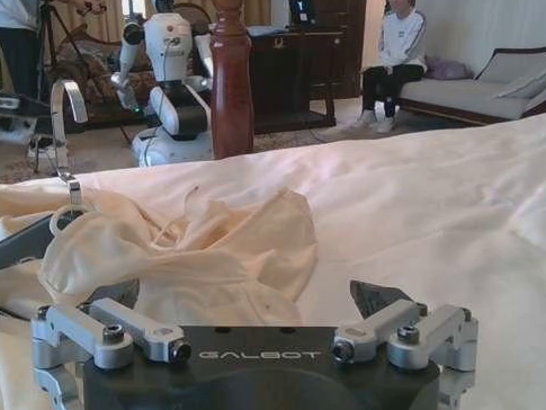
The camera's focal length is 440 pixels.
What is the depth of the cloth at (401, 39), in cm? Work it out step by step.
True size ≈ 36.5 cm
Endpoints: (379, 39), (424, 39)
Size in pixels = 424 - 379 = 45 px
Distance = focal length * true size / size in pixels = 440 * 36.5 / 45 = 356.9 cm
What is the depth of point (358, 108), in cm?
453.5
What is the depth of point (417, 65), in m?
3.56
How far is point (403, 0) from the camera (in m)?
3.37
